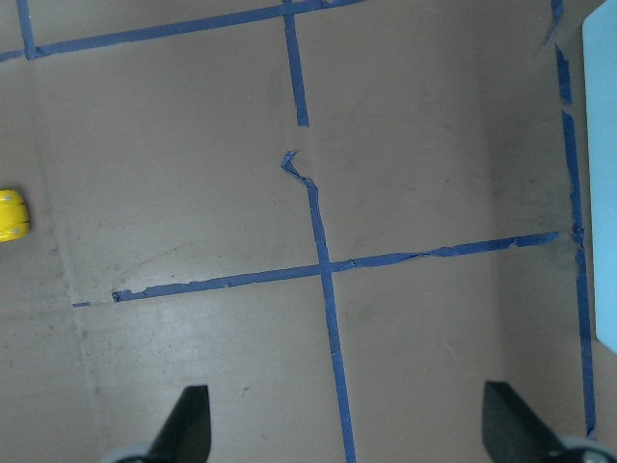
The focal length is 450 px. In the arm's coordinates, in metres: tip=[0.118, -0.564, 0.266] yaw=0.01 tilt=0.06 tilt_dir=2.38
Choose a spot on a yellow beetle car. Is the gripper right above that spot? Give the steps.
Yellow beetle car: pixel (13, 211)
Going straight down, the gripper lands at: (336, 277)
Gap right in the picture ≈ -0.303 m
Gap up in the picture ≈ 0.069 m
Picture right, in the arm's axes = (cos(yaw), sin(yaw)) = (cos(0.01), sin(0.01)) = (1.000, 0.010)
Picture up, in the arm's axes = (-sin(yaw), cos(yaw)) = (-0.010, 1.000)
Move = gap right · picture right + gap up · picture up = -0.303 · (1.000, 0.010) + 0.069 · (-0.010, 1.000) = (-0.304, 0.066) m
Goal = tip + move = (0.118, -0.564) + (-0.304, 0.066) = (-0.186, -0.498) m
Length of the move = √((-0.304)² + 0.066²) = 0.311 m
Lined up (within 0.02 m)? 0.311 ≥ 0.02, so no
